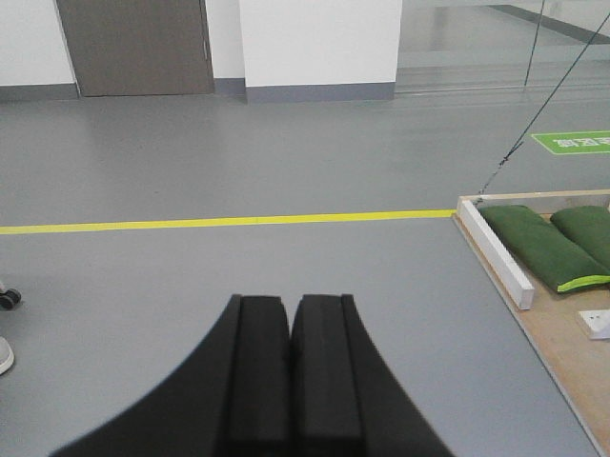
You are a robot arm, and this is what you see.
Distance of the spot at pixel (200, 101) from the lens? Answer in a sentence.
That's 313 centimetres.

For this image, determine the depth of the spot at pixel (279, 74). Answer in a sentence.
It's roughly 297 centimetres from the lens.

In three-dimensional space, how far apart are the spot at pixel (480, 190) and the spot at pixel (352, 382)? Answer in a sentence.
I get 203 centimetres.

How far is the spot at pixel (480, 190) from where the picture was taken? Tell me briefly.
Estimated at 197 centimetres.

